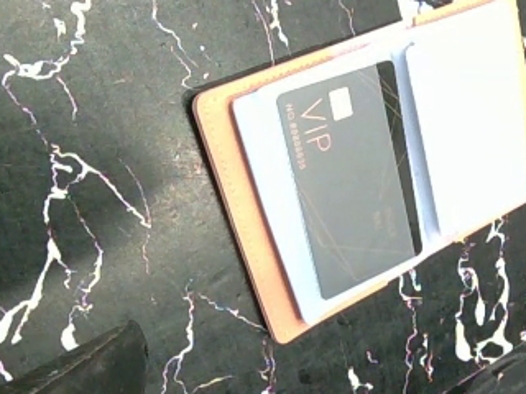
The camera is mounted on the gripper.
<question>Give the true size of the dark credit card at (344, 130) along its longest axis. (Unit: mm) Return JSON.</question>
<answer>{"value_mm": 84}</answer>
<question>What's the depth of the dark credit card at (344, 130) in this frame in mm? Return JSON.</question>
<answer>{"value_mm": 248}</answer>
